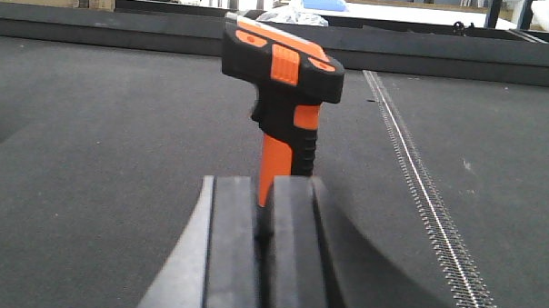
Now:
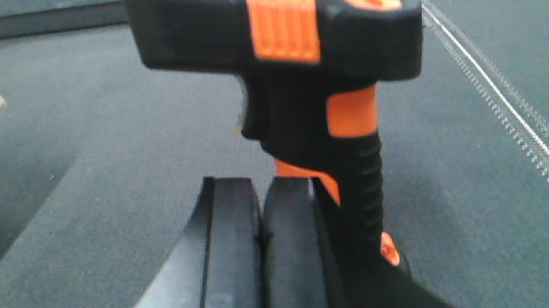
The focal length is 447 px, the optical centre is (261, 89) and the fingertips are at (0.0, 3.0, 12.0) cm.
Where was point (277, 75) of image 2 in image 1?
[275, 87]
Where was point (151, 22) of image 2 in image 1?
[233, 54]
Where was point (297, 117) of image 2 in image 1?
[280, 112]
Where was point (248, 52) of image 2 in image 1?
[268, 75]
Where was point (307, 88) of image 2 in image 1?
[287, 98]
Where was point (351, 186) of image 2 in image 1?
[298, 154]
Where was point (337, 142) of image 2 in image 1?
[296, 129]
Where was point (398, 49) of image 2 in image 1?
[330, 88]
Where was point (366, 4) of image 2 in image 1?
[320, 67]
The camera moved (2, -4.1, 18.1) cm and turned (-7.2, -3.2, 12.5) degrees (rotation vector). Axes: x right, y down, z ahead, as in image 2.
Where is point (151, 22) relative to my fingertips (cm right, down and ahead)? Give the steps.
Same point in image 1: (233, 54)
Lens distortion: small
Corrected for the turn = (233, 54) rotated by (7.2, 3.2, -12.5) degrees = (244, 2)
Disparity in x = 244 − 151 = 93 px
Pixels from centre = 244 − 261 = -17 px
Depth = (focal length × move right − pixels from centre × move ahead) ÷ disparity = (447 × 2 − (-17) × 18.1) ÷ 93 = (894 − (-307.7)) ÷ 93 = 1201.7 ÷ 93 = 12.9 cm
Right of the camera = (x − centre x) × depth ÷ focal length = (151 − 261) × 12.9 ÷ 447 = -3.2 cm
Down from the camera = (y − centre y) × depth ÷ focal length = (22 − 89) × 12.9 ÷ 447 = -1.9 cm
From the fingertips = (right, down, depth) − fingertips = (-3.2, -1.9, 12.9) − (0.0, 3.0, 12.0) = (-3.2, -4.9, 0.9) cm
Between the fingers? no
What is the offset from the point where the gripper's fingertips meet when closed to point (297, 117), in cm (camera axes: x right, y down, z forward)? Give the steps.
Same point in image 1: (280, 112)
Lens distortion: small
Corrected for the turn = (280, 112) rotated by (7.2, 3.2, -12.5) degrees = (303, 49)
Disparity in y = 49 − 117 = -68 px
Pixels from centre = 49 − 89 = -40 px
Depth = (focal length × move down − pixels from centre × move ahead) ÷ disparity = (447 × (-4.1) − (-40) × 18.1) ÷ (-68) = (-1832.7 − (-724)) ÷ (-68) = -1108.7 ÷ (-68) = 16.3 cm
Right of the camera = (x − centre x) × depth ÷ focal length = (297 − 261) × 16.3 ÷ 447 = 1.3 cm
Down from the camera = (y − centre y) × depth ÷ focal length = (117 − 89) × 16.3 ÷ 447 = 1.0 cm
From the fingertips = (right, down, depth) − fingertips = (1.3, 1.0, 16.3) − (0.0, 3.0, 12.0) = (1.3, -2.0, 4.3) cm
Between the fingers? no
